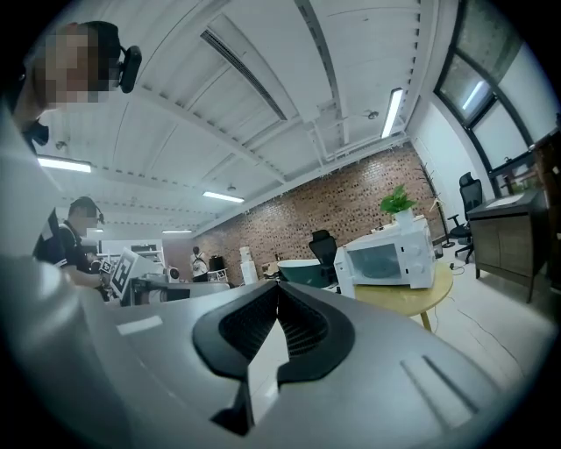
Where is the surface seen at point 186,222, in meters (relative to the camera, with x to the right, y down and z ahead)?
(-3.923, 0.009, 4.818)

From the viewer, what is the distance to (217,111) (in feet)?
4.562

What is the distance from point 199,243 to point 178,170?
14.552 ft

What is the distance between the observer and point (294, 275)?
2.700m

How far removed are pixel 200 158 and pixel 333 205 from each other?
3.058m

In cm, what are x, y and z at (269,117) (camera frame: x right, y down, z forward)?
(-17.6, -162.1, 174.6)

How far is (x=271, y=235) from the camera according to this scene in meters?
3.867

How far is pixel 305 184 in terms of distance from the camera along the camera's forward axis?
11.374 feet

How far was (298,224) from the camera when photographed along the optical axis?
349.9 centimetres

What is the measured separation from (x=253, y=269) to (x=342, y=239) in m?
2.634

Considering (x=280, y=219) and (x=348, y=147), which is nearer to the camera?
(x=348, y=147)

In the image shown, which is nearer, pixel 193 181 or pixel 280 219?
pixel 193 181

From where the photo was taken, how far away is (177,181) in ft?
8.108

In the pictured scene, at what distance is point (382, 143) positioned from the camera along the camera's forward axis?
245.7cm

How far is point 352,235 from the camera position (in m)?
2.845

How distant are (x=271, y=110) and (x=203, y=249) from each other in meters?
5.852

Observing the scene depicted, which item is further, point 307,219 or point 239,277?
point 239,277

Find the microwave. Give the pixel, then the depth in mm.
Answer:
(391, 257), 547 mm
